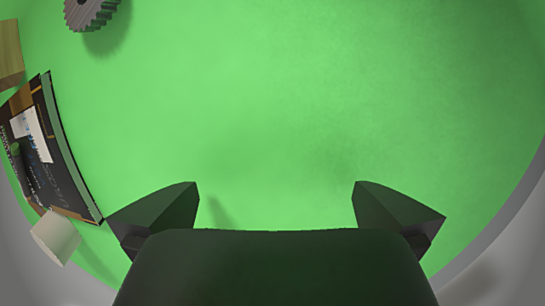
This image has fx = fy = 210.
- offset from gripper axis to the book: left 16.6 cm, up 2.1 cm
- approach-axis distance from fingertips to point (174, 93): 0.8 cm
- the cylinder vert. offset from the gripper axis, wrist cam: down 7.7 cm
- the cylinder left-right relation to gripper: left
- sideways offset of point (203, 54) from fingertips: left 3.0 cm
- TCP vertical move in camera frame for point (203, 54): up
